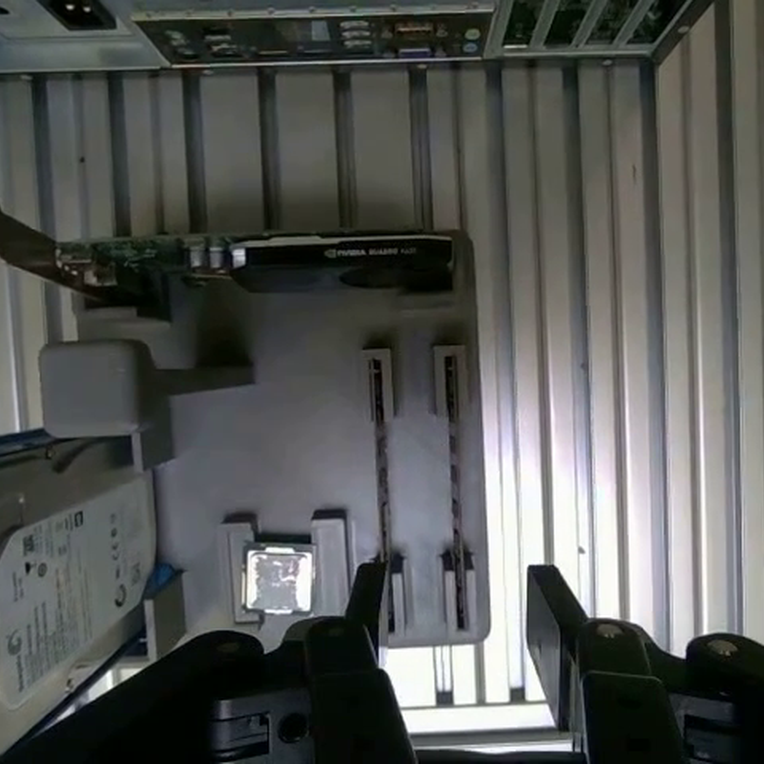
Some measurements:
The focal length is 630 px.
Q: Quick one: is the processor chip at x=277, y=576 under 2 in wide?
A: Yes.
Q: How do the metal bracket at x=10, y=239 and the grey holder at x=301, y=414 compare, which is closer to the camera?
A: Should be the metal bracket.
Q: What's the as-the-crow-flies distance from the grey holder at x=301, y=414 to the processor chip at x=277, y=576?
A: Around 3.3 in.
